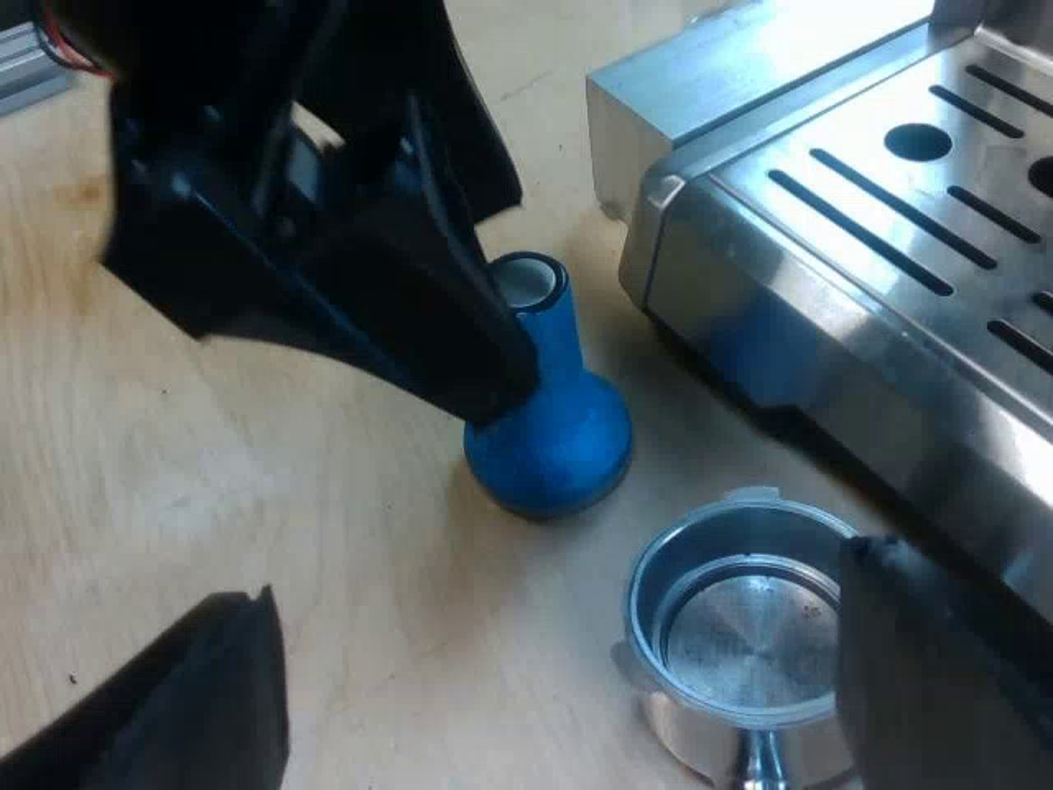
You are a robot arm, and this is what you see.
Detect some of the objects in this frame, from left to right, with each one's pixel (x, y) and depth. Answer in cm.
1. blue coffee tamper: [565, 448]; 28.5 cm
2. silver espresso machine: [843, 209]; 27.8 cm

